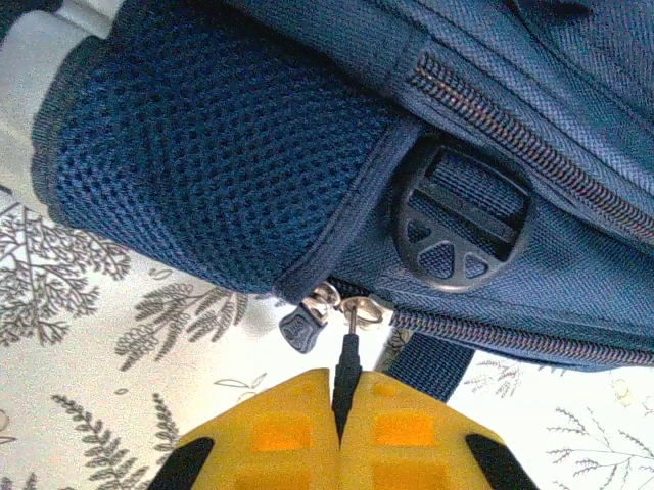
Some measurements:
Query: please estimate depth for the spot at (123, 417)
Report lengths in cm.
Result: 12 cm.
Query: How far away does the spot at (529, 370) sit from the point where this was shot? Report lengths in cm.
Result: 18 cm.
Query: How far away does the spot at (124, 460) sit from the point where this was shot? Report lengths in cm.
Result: 12 cm.
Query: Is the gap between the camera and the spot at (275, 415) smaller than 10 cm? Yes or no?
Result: Yes.
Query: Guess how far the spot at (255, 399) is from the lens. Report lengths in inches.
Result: 3 in.
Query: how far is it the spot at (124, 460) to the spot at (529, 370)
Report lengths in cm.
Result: 17 cm.
